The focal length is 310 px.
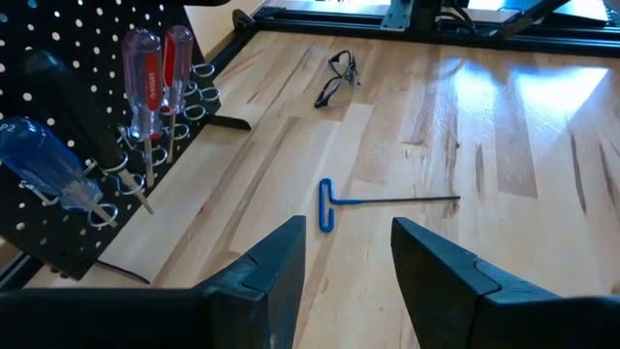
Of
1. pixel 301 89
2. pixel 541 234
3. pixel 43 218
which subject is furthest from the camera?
pixel 301 89

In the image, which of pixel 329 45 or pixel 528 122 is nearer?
pixel 528 122

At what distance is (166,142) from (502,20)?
66.9 cm

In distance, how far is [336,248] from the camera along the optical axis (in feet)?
1.15

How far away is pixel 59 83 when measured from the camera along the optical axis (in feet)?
0.71

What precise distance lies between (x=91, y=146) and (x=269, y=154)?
9.16 inches

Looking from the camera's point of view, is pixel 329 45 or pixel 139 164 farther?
pixel 329 45

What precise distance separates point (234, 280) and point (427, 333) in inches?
1.98

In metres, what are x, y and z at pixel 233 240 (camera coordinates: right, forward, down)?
(-0.092, 0.366, 0.074)

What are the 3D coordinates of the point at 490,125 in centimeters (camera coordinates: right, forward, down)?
(26.2, 45.9, -7.7)

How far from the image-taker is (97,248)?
336 millimetres

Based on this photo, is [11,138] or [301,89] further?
[301,89]

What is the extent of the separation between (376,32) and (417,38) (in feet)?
0.27

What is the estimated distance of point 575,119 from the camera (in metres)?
0.45

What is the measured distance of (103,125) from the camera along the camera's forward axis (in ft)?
0.84

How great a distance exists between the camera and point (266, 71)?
1.988 feet

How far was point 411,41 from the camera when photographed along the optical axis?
0.64 m

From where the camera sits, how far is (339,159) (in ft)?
1.44

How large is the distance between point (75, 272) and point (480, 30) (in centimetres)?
74.5

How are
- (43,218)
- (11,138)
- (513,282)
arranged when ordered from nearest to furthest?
(513,282) < (11,138) < (43,218)

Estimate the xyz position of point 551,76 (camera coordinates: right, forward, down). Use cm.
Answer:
(40.7, 52.8, -17.2)

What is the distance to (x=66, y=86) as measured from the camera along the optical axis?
221 mm
